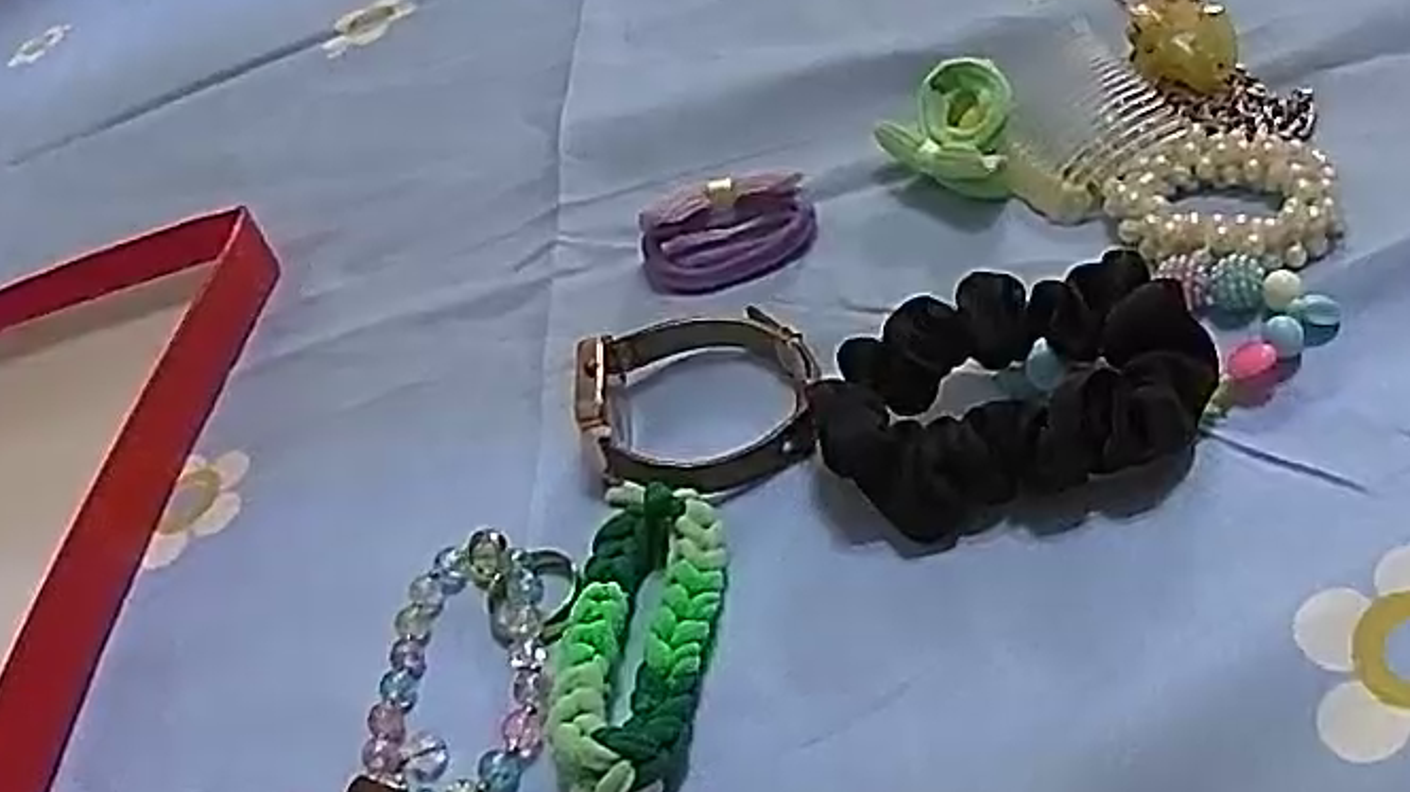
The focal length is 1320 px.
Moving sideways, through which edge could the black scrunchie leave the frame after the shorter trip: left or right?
Right.
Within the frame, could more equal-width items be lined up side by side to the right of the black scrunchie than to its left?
No.
